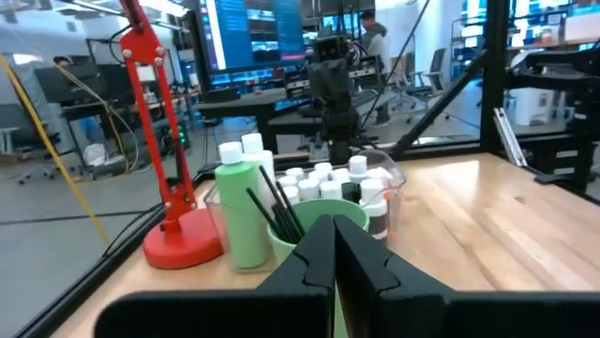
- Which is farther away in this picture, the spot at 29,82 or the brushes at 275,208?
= spot at 29,82
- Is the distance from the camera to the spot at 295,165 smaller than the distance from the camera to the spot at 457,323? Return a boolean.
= false
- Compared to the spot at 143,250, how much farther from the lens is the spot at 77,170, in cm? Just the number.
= 366.7
